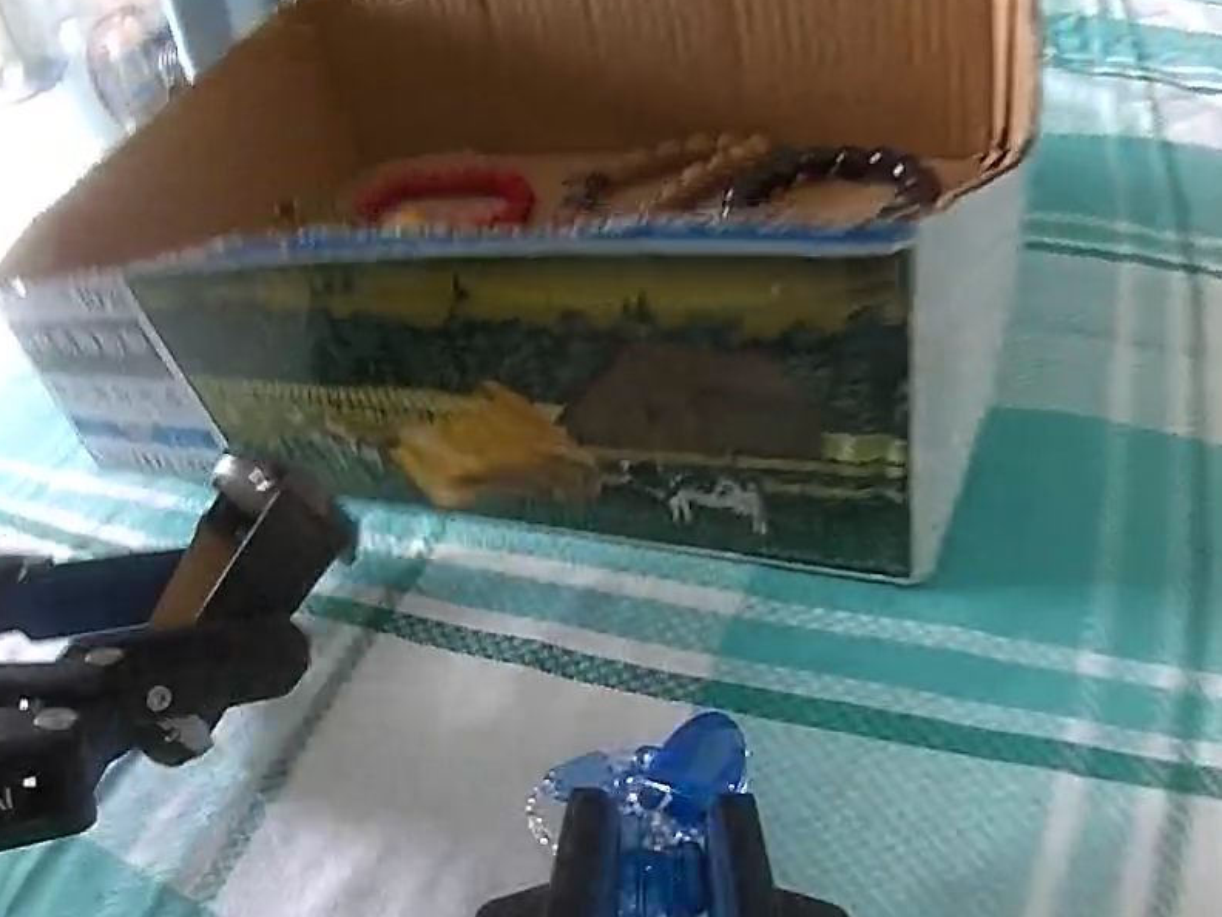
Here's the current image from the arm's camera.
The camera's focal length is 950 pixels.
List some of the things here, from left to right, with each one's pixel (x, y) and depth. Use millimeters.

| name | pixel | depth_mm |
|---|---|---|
| red bracelet | [514, 196] | 340 |
| brown beaded bracelet | [692, 167] | 333 |
| black beaded bracelet | [915, 187] | 283 |

